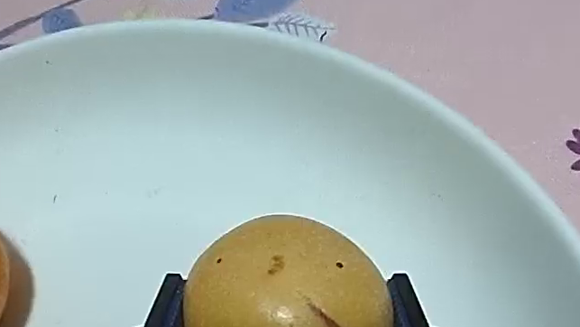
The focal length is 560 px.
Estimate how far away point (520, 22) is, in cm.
19.1
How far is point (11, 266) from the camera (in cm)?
14.9
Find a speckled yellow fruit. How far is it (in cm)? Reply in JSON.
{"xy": [286, 314], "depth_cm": 9.6}
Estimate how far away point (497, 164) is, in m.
0.12
